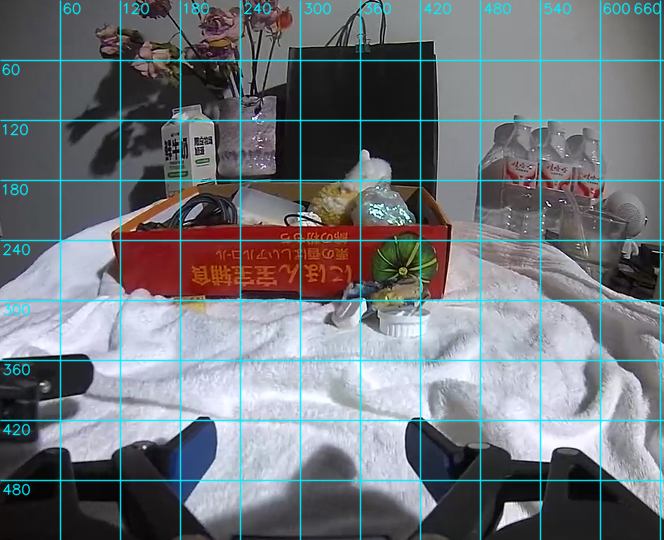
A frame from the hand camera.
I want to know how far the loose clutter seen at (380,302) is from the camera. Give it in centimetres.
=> 30.8 cm.
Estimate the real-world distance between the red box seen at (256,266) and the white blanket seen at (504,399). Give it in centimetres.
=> 24.5 cm.
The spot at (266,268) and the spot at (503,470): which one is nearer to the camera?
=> The spot at (503,470).
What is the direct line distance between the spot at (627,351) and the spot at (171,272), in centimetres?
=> 41.0 cm.
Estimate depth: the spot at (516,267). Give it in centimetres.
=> 41.5 cm.
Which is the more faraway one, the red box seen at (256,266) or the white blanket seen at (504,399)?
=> The red box.
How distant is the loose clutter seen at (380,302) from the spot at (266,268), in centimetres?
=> 11.5 cm.
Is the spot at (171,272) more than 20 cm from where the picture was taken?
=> Yes.
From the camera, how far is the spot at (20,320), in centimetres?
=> 32.2 cm.
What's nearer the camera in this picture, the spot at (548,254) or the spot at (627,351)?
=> The spot at (627,351).
